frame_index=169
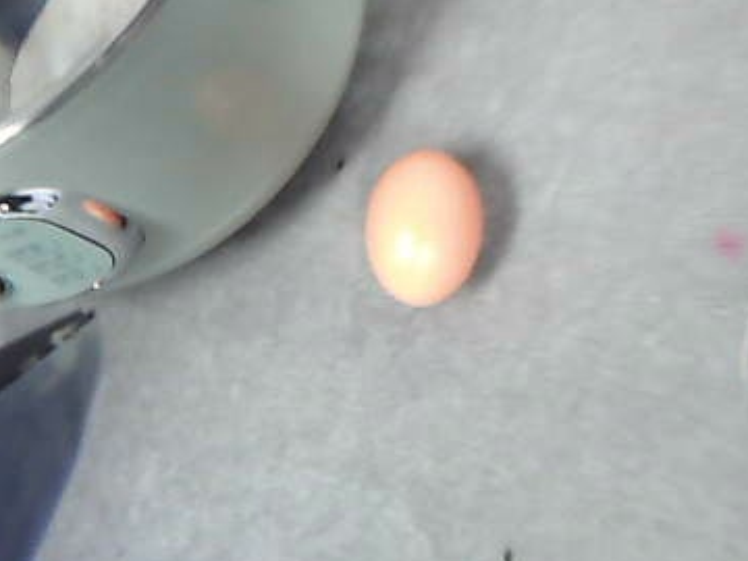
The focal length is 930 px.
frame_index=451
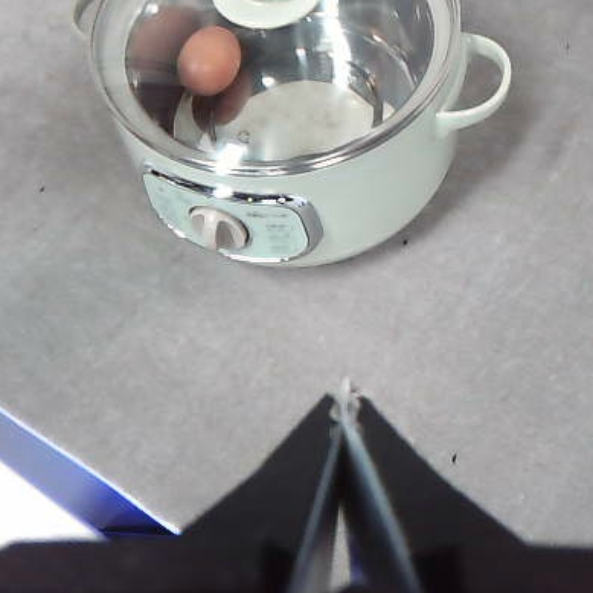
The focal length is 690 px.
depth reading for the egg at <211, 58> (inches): 19.8
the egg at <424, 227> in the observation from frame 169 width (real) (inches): 1.7
